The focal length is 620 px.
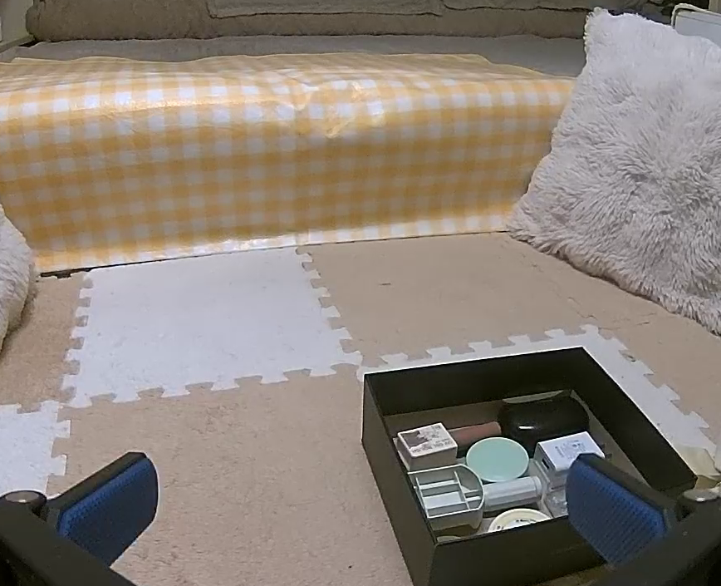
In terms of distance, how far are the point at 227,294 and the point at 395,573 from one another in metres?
0.424

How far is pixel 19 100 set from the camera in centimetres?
64.8

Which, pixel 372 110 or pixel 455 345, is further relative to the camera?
pixel 372 110

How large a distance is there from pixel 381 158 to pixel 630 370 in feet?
1.352

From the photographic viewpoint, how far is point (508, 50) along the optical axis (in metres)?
1.802

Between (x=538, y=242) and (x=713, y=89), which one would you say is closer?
(x=713, y=89)

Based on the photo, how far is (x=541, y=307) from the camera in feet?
2.338

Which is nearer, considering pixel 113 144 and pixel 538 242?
pixel 113 144

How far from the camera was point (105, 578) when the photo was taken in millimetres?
70

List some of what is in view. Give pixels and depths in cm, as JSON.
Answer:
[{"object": "black open box", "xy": [622, 418], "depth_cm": 45.4}, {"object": "yellow checked cover", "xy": [247, 140], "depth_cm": 73.2}, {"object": "mint round lid", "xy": [497, 462], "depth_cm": 45.7}, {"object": "black oval case", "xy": [542, 416], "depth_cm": 48.8}, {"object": "grey divided tray", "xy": [448, 489], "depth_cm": 43.1}]

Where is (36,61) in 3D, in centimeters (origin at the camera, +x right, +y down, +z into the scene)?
(-60.5, -43.6, 98.7)

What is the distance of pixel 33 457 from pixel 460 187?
0.653m

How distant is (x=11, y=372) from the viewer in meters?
0.563

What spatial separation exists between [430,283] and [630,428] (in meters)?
0.363

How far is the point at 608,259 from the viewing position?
0.757m

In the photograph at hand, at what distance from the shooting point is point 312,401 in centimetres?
54.8

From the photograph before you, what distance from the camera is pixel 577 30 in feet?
6.419

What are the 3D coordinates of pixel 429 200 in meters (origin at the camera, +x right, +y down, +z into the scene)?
(0.098, -0.131, 0.871)
